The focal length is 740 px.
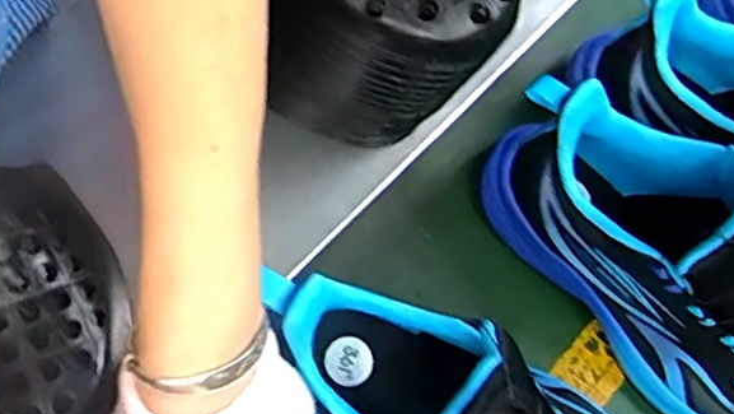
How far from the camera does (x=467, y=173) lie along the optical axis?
1.658ft

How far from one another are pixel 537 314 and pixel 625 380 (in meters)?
0.068

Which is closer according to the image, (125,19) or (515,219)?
(125,19)

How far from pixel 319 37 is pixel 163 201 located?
0.141 metres

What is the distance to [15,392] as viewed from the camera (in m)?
0.364

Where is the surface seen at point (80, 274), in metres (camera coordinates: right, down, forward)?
(-0.156, 0.037, 0.397)

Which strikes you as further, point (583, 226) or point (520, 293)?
point (520, 293)

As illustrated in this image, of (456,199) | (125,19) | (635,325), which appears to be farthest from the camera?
(456,199)

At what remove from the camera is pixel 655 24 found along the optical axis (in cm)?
44.0

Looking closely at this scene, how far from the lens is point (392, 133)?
18.24 inches

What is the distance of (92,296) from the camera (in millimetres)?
396

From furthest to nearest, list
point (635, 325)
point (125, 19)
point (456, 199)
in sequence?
point (456, 199), point (635, 325), point (125, 19)

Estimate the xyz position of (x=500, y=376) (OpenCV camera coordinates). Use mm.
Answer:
(57, 73, 327)

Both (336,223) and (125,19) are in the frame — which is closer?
(125,19)

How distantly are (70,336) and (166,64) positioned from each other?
0.631 feet

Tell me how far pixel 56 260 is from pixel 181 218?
6.34 inches

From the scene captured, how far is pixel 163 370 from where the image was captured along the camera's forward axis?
285 mm

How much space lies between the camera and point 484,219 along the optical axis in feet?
1.646

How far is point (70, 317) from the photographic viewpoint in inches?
15.16

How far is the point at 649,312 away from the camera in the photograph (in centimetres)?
43.4

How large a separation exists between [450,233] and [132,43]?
0.288 m

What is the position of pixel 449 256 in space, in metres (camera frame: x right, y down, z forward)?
(0.054, 0.032, 0.496)

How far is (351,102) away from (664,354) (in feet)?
0.772
